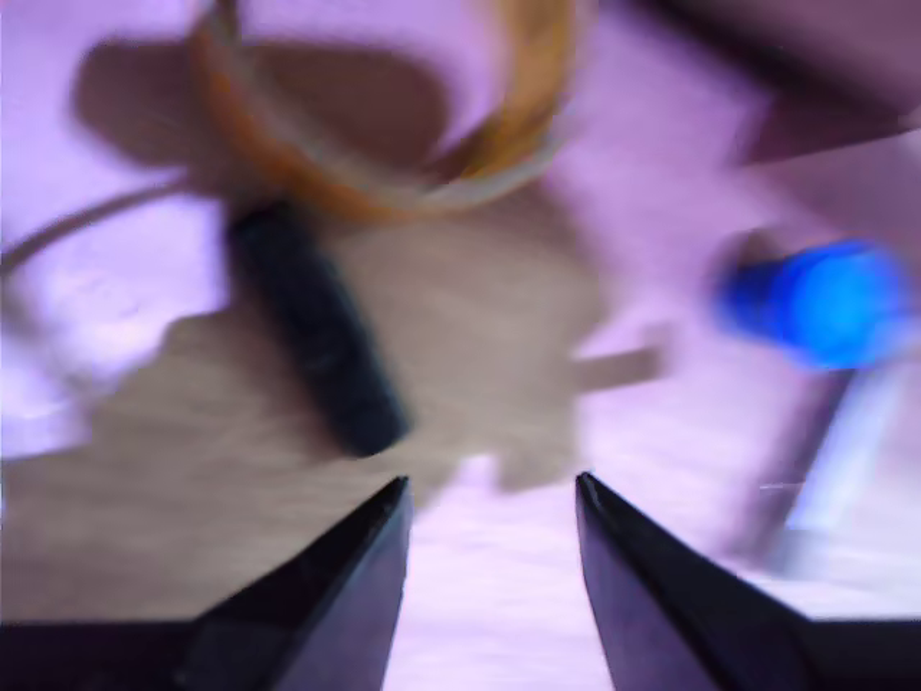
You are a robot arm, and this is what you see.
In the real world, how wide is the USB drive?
About 2.2 centimeters.
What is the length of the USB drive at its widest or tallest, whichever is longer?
About 7.0 centimeters.
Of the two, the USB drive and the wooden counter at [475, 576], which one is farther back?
The wooden counter.
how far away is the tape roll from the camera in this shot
About 18.1 centimeters.
